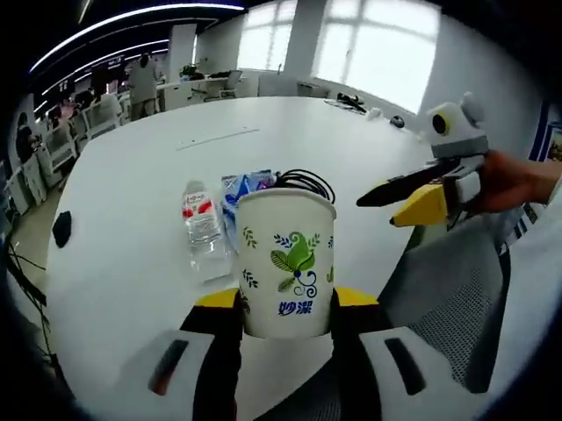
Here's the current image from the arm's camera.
Is it the case that the point at x=255, y=183 is closer to the camera than the point at x=320, y=323? (Y/N)
N.

Taking depth into account, what's the distance between the point at x=248, y=110 and the point at x=387, y=254? I need it in centimeters.
In the real scene, the point at x=248, y=110 and the point at x=387, y=254 are separated by 84.7 cm, point to point.

In three-dimensional space, how far apart are the point at x=300, y=248 and the point at x=294, y=243? I need it in centimeters.
The point at x=300, y=248 and the point at x=294, y=243 sit about 0.4 cm from each other.

From the viewpoint of this shot, is the point at x=300, y=248 under 20 cm away? (Y/N)
Y.

Distance, the point at x=255, y=183 to the point at x=392, y=145? I need it in centimeters.
As the crow flies, the point at x=255, y=183 to the point at x=392, y=145 is 77.9 cm.

